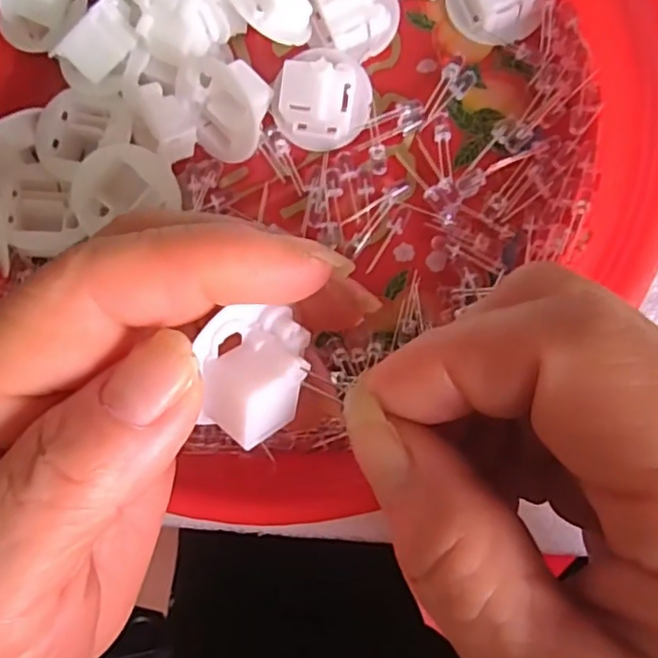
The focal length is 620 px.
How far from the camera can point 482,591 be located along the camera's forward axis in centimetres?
9.9

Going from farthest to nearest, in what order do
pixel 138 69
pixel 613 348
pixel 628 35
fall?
1. pixel 138 69
2. pixel 628 35
3. pixel 613 348

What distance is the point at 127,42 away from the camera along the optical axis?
19.9 cm

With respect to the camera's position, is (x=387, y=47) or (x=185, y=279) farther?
(x=387, y=47)

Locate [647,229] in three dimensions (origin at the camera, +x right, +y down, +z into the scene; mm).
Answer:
(86, -27, 168)

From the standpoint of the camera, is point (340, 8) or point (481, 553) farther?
point (340, 8)

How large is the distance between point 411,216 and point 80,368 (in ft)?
0.397

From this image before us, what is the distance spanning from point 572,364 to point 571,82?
147mm

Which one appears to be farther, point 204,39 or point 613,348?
point 204,39

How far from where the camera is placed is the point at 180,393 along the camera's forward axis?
0.362 feet

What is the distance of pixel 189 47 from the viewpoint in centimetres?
19.3

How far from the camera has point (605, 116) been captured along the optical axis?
0.642 feet

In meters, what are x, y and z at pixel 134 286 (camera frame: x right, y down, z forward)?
(-0.033, -0.007, 0.108)

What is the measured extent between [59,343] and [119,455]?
2.2cm

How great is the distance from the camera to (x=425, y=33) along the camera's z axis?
212 millimetres

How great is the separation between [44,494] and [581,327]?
0.088m

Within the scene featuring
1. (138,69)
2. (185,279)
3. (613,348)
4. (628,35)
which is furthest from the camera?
(138,69)

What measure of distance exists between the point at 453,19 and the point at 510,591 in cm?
18.3

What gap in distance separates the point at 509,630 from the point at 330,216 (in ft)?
0.457

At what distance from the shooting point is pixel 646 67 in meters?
0.179

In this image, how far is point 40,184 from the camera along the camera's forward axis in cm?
20.4

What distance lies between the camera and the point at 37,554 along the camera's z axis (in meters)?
0.102

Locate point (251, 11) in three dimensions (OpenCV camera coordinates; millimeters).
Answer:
(-24, -98, 196)
